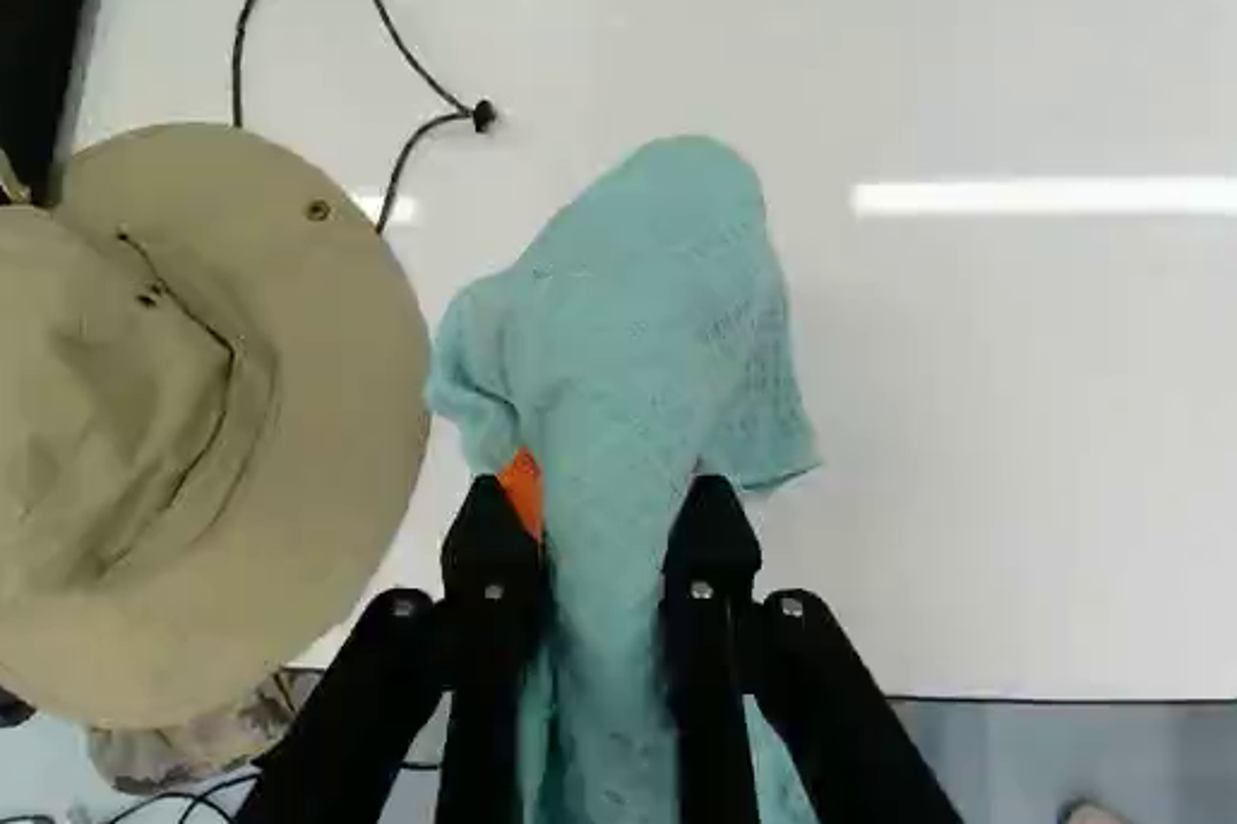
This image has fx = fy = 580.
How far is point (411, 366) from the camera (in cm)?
30.0
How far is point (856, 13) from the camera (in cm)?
31.4
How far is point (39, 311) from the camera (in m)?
0.23
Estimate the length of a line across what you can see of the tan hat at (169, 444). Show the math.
Actual size ≈ 24.2 cm
Endpoints: (14, 208), (304, 647)
Size in the image = √((304 - 14)² + (647 - 208)²) = 526 px
